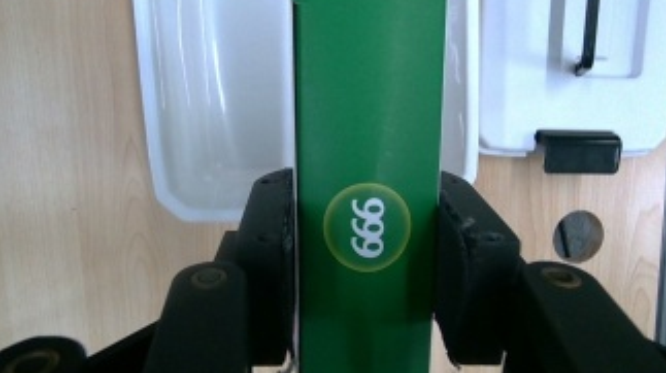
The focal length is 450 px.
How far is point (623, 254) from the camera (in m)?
0.413
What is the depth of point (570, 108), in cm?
35.8
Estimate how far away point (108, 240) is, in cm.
36.2
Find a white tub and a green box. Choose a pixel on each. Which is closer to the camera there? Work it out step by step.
White tub: pixel (192, 81), depth ≈ 34.7 cm
Green box: pixel (370, 184), depth ≈ 8.5 cm
Depths: 8.5 < 34.7
Closer to the camera: green box
